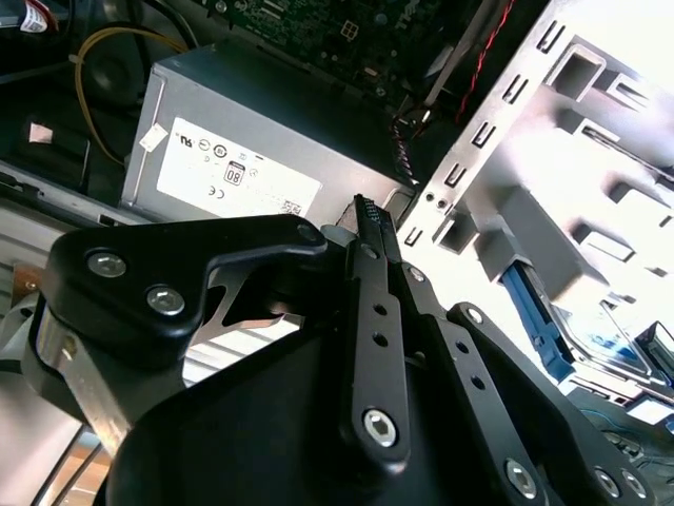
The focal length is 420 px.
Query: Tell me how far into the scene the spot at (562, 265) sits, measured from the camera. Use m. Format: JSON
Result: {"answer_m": 0.273}
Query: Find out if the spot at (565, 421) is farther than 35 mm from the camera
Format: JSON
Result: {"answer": true}
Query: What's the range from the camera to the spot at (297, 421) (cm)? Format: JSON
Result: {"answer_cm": 6.7}
